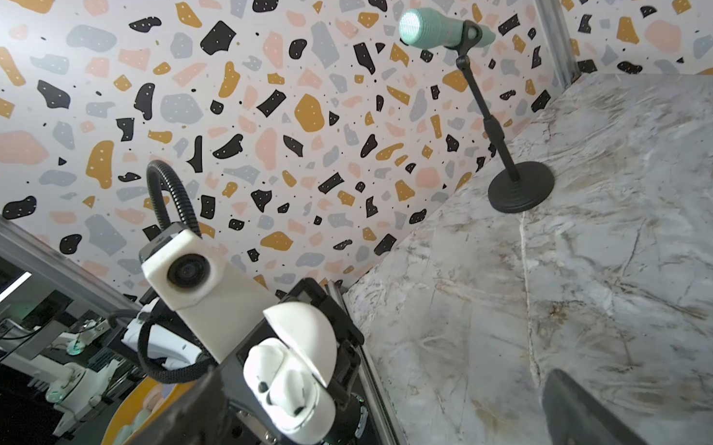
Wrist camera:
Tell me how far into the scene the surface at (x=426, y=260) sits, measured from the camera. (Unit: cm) 61.2 centimeters
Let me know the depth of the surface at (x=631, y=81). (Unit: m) 0.569 meters
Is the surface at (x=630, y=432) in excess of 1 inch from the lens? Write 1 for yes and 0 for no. 1
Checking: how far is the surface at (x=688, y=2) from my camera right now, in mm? 455 millimeters
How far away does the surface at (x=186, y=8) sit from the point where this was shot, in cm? 53.4 centimeters
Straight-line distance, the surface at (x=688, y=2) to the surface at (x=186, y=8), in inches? 31.8 inches
